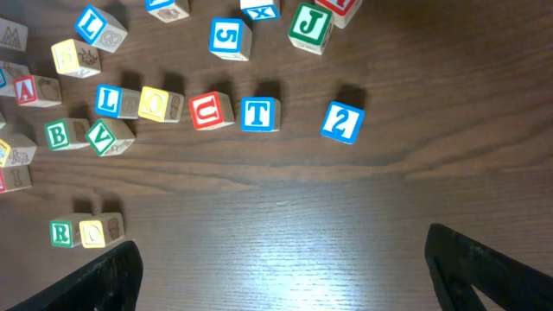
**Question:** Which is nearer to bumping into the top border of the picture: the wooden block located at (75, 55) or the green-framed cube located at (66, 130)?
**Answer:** The wooden block

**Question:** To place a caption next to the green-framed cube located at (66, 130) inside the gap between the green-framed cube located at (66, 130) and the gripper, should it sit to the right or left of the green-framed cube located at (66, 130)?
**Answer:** Right

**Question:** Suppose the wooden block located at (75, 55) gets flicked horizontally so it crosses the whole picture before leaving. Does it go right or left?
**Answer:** Right

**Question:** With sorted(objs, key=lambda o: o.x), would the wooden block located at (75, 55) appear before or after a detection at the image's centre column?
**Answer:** Before

